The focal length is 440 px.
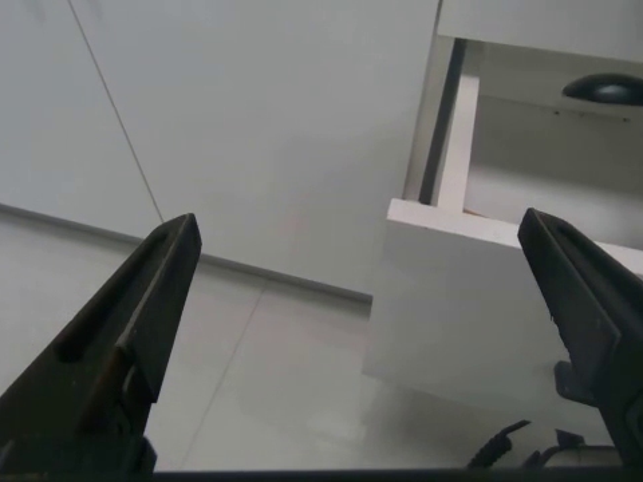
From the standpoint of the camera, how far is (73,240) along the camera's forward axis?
842mm

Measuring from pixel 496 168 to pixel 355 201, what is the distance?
0.568 ft

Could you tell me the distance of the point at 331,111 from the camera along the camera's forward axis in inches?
16.97

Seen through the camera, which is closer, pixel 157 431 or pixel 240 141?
pixel 240 141

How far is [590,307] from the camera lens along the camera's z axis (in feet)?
0.302

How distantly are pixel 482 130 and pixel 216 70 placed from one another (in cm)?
33.5

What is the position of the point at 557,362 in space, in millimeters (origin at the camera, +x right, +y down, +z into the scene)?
(160, 82, 288)

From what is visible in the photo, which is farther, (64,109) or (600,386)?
(64,109)

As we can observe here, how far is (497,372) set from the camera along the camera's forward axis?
316 mm

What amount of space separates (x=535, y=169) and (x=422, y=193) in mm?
146

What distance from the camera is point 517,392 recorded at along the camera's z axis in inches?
12.93

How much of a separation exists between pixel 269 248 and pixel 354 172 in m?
0.196

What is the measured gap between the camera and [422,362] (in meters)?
0.334

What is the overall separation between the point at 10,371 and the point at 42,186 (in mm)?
297

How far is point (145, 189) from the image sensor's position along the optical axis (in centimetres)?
60.9

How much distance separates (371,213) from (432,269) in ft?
0.863

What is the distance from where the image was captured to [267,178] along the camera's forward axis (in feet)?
1.716

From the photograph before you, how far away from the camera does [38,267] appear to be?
80.2cm

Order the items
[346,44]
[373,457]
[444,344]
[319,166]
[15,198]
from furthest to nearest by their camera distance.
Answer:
[15,198]
[373,457]
[319,166]
[346,44]
[444,344]

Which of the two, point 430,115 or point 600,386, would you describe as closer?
point 600,386

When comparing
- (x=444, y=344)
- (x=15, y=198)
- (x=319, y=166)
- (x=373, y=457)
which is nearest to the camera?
(x=444, y=344)

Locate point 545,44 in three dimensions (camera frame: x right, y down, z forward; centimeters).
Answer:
(17.5, -15.3, 33.3)

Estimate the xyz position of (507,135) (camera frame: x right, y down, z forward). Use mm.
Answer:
(236, -134, 545)
